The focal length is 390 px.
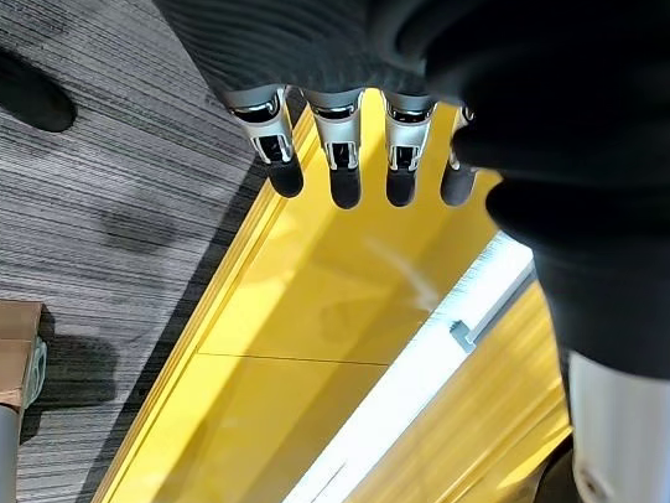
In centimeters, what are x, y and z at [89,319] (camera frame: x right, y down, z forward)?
(-43.8, 12.3, 73.4)

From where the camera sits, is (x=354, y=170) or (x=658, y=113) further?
(x=354, y=170)

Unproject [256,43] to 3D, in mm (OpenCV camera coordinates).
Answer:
(-15, -41, 80)

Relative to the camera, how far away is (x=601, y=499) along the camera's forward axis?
0.081 meters

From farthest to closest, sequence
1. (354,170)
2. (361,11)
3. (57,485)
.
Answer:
(57,485), (354,170), (361,11)

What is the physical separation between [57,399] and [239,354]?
43.8cm

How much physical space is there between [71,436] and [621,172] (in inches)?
41.67

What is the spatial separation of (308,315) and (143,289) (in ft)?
1.080

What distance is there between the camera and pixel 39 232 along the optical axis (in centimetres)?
64.0

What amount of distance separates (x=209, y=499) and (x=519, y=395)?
2.686 feet

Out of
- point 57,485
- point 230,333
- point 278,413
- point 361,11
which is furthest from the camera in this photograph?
point 57,485

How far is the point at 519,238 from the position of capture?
0.219 ft

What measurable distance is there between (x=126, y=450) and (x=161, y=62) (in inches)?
23.63

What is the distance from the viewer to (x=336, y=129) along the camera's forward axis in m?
0.151

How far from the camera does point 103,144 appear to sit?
61.3cm

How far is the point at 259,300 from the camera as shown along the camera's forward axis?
57.3cm

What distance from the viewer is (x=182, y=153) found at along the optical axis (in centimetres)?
65.8

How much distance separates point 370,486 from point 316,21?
0.868 feet

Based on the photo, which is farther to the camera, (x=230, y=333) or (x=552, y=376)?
(x=230, y=333)

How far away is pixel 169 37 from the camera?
0.580 metres

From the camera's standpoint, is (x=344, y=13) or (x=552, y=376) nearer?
(x=344, y=13)

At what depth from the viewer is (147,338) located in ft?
2.618

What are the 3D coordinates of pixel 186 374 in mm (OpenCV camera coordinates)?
(-221, 185, 593)
